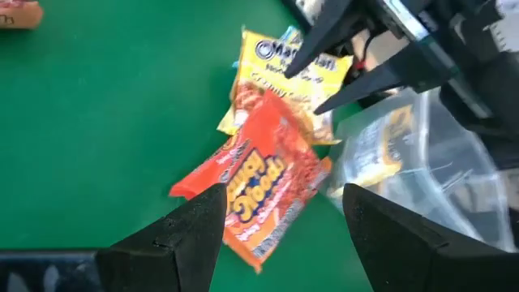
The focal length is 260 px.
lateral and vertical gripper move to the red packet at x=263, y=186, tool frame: 0.3 in left, 2.6 in down
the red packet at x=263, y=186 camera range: 10.1 in
